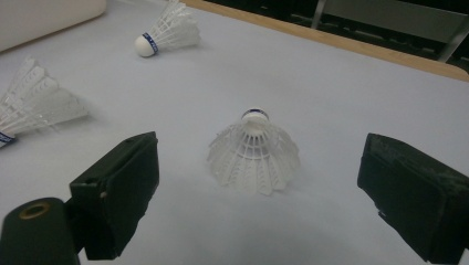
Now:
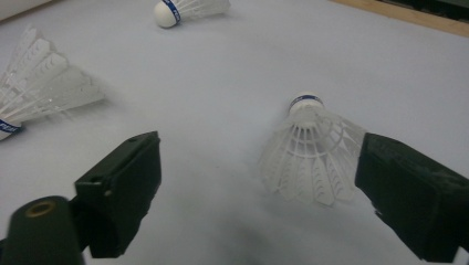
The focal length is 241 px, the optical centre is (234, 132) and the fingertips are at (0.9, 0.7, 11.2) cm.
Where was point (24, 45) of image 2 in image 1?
[23, 72]
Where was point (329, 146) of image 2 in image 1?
[271, 149]
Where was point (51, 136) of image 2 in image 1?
[40, 146]
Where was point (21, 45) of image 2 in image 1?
[21, 71]
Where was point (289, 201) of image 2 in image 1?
[236, 193]
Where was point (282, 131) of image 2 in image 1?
[232, 137]
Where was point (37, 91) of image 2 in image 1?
[30, 108]
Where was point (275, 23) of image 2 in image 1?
[240, 53]
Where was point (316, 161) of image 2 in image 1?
[261, 162]
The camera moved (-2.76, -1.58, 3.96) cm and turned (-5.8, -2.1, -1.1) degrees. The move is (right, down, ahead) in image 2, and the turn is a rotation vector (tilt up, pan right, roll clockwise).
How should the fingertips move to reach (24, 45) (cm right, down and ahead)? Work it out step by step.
Same point in image 1: (23, 72)
Lens distortion: small, but the shift is too small to rely on once the turn is undone
Depth by eye: about 14.9 cm
Right of the camera = (x - centre x) * depth / focal length = (24 - 234) * 14.9 / 241 = -13.0 cm
Down from the camera = (y - centre y) * depth / focal length = (45 - 132) * 14.9 / 241 = -5.4 cm
Offset = (right, down, depth) - fingertips = (-13.0, -5.4, 14.9) - (0.9, 0.7, 11.2) = (-13.9, -6.1, 3.7) cm
Would closing now pinch that exact spot? no
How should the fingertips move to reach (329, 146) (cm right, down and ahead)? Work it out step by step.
Same point in image 1: (271, 149)
Lens distortion: small
With the camera's turn undone = (271, 149) rotated by (5.8, 2.1, 1.1) degrees = (280, 125)
Parallax in x = 280 - 329 = -49 px
Pixels from centre = 280 - 234 = 46 px
Depth = (focal length * move right - pixels from centre * move ahead) / parallax = (241 * (-2.76) - 46 * 3.96) / (-49) = (-665.16 - 182.16) / (-49) = -847.32 / (-49) = 17.3 cm
Right of the camera = (x - centre x) * depth / focal length = (329 - 234) * 17.3 / 241 = 6.8 cm
Down from the camera = (y - centre y) * depth / focal length = (146 - 132) * 17.3 / 241 = 1.0 cm
Offset = (right, down, depth) - fingertips = (6.8, 1.0, 17.3) - (0.9, 0.7, 11.2) = (5.9, 0.3, 6.1) cm
Would closing now pinch that exact spot? no
